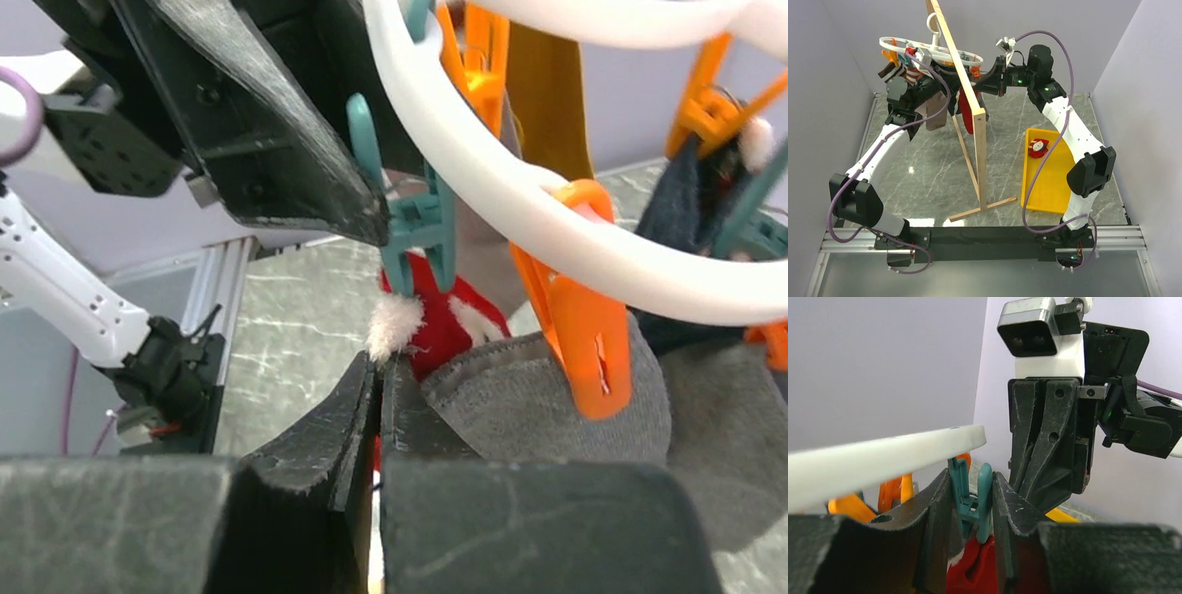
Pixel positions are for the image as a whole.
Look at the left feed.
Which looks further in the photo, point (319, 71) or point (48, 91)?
point (48, 91)

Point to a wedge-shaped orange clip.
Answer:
(580, 333)

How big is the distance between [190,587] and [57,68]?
13.60 inches

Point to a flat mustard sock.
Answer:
(553, 97)

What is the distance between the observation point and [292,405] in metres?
0.639

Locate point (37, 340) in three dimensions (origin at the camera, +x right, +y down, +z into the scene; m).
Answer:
(-0.579, 0.070, 0.859)

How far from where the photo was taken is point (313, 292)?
75.3 centimetres

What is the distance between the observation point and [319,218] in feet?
0.457

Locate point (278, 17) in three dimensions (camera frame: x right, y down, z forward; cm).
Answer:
(-3.6, -8.7, 16.4)

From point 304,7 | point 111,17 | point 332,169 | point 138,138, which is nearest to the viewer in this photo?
point 332,169

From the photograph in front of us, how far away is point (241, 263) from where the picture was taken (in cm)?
83.0

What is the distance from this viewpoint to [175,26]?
0.425 ft

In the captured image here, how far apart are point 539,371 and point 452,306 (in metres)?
0.028

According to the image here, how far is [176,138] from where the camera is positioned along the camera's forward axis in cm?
27.1

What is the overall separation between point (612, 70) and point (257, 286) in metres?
0.574

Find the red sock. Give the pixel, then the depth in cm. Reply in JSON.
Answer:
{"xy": [435, 328], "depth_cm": 14.1}

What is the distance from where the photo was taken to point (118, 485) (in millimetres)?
33

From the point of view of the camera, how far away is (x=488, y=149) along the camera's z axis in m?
0.089

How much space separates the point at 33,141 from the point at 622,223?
626 mm

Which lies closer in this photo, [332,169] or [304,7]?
[332,169]
